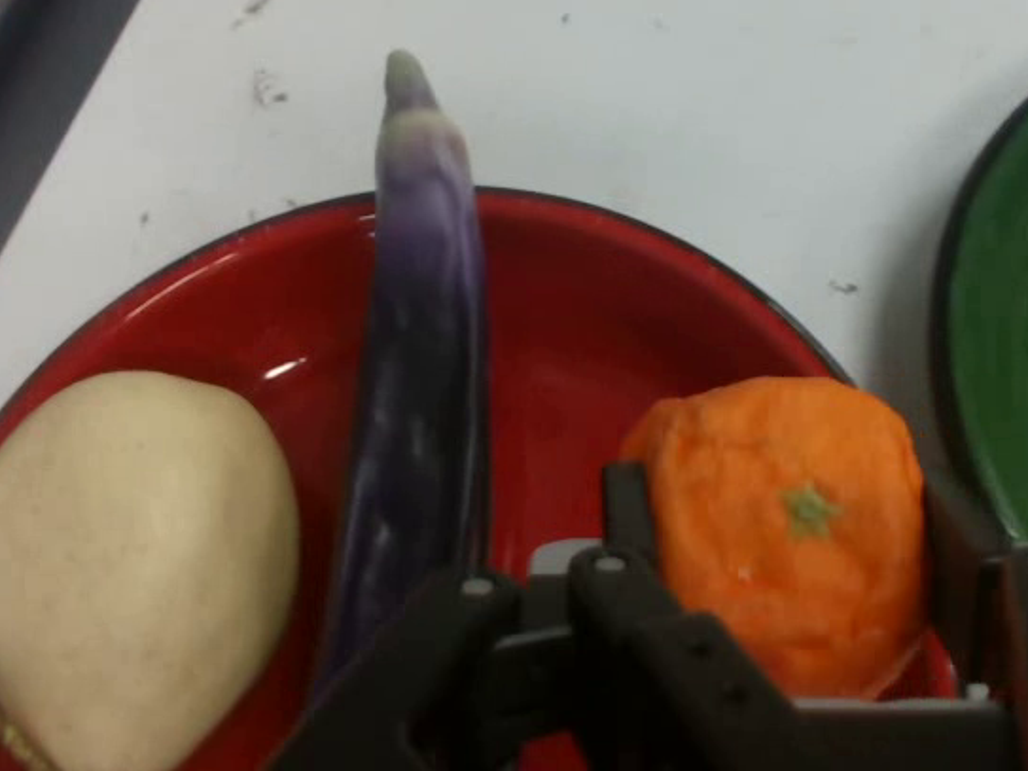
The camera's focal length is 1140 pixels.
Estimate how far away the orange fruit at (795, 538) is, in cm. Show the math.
Real size ≈ 3.7 cm
Endpoints: (658, 542), (923, 535)
Size in pixels = √((923 − 658)² + (542 − 535)²) = 265 px
Depth = focal length × real size / size in pixels = 1140 × 3.7 / 265 = 15.9 cm
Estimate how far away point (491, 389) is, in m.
0.309
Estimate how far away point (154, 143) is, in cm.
35.7
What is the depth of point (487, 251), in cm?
29.9
